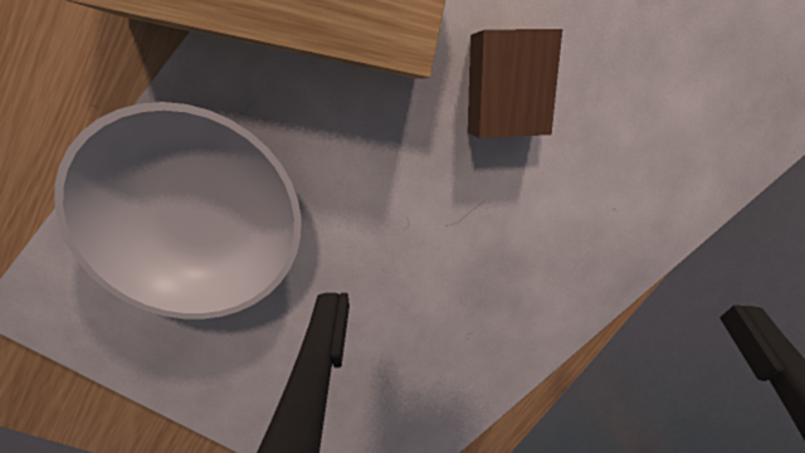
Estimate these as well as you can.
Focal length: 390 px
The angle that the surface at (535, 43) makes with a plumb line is 90 degrees.
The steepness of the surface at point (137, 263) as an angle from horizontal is 46 degrees.
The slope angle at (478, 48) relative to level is 88 degrees.
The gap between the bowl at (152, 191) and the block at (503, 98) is 0.084 m.
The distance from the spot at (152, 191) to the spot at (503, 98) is 0.161 m.
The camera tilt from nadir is 22 degrees.
